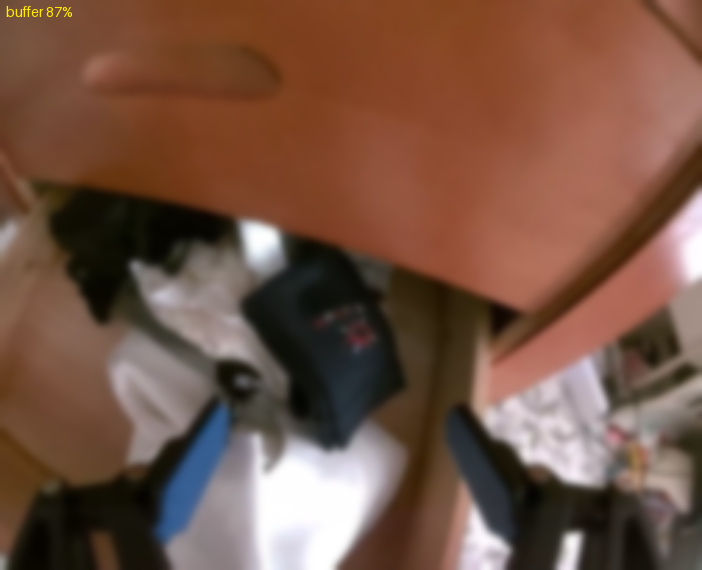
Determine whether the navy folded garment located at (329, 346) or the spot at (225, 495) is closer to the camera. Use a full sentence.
Comparing the navy folded garment located at (329, 346) with the spot at (225, 495), the nearer to the camera is the spot at (225, 495).
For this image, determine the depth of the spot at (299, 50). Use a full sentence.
Judging by eye, the spot at (299, 50) is 0.079 m from the camera.
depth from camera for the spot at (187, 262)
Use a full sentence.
The camera is separated from the spot at (187, 262) by 0.181 m.
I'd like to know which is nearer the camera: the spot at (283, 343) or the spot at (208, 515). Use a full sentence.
Between the spot at (283, 343) and the spot at (208, 515), the one closer to the camera is the spot at (208, 515).
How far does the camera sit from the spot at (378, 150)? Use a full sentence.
From the lens, the spot at (378, 150) is about 0.104 m away.
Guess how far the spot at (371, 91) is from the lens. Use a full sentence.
The picture puts the spot at (371, 91) at a depth of 0.087 m.
